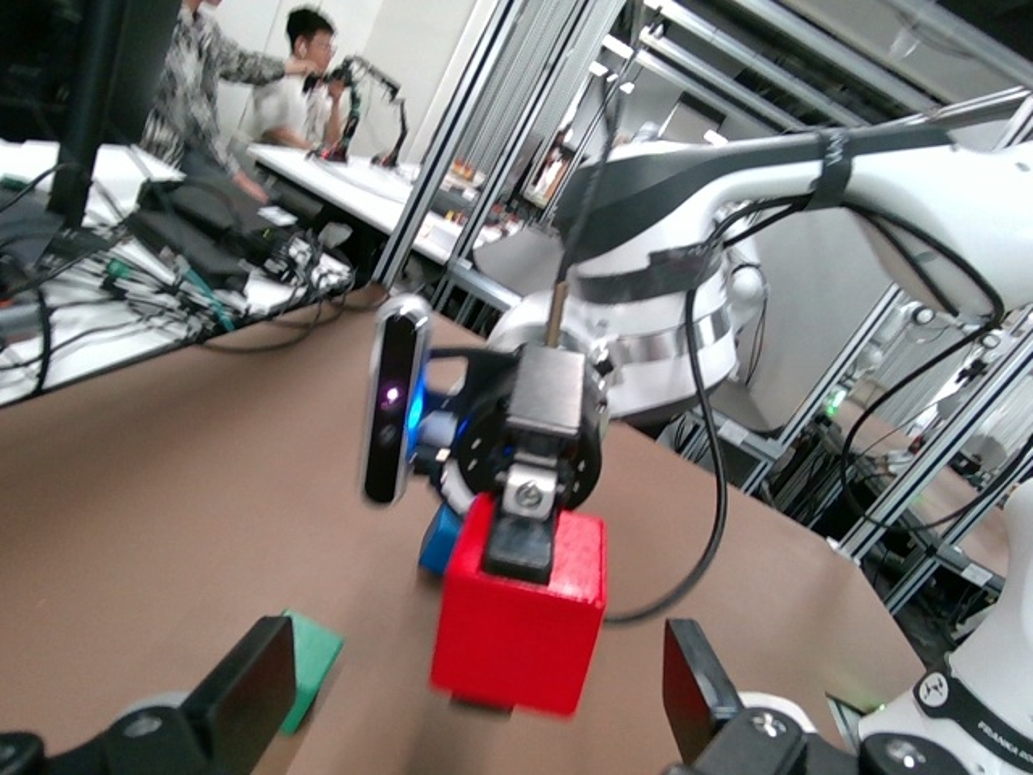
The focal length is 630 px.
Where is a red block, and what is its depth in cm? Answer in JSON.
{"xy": [514, 646], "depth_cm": 30.7}
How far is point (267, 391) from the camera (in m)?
0.783
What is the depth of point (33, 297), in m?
0.692
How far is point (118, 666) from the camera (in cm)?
40.6
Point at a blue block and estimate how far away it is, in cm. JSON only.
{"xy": [443, 532], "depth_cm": 61.1}
